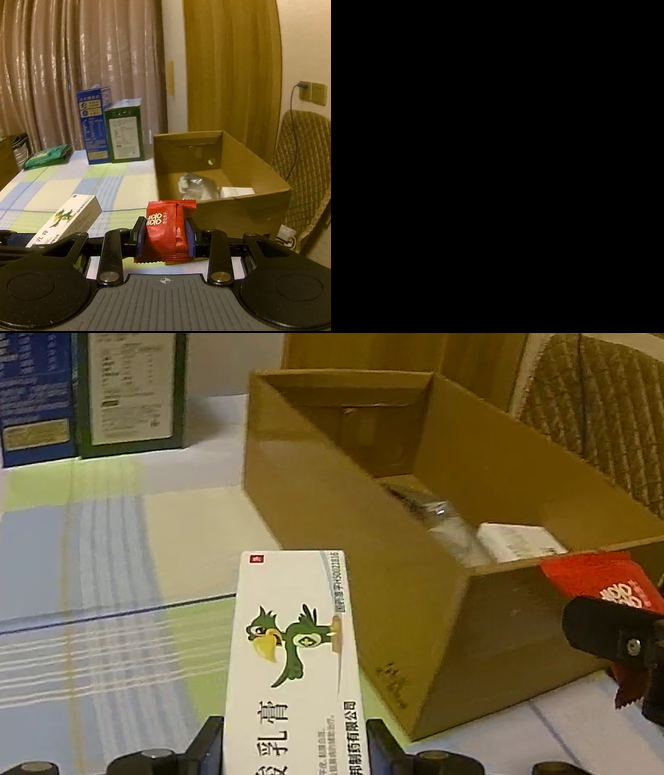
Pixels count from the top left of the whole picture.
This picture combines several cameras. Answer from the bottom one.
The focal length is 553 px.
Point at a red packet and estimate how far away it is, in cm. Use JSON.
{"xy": [604, 586], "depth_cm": 17.6}
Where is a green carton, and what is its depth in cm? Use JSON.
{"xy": [131, 362], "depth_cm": 53.7}
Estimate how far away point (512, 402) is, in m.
1.007
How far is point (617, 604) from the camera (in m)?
0.158
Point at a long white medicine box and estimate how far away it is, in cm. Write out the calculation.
Location: (296, 686)
Edge pixels: (225, 714), (364, 715)
Span in the image = √((364 − 225)² + (715 − 714)²) = 139 px
Real span ≈ 3.7 cm
Depth = focal length × real span ÷ span in the image = 553 × 3.7 ÷ 139 = 14.7 cm
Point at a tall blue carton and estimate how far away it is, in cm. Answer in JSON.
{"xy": [28, 347], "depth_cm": 48.4}
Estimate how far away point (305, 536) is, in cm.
42.9
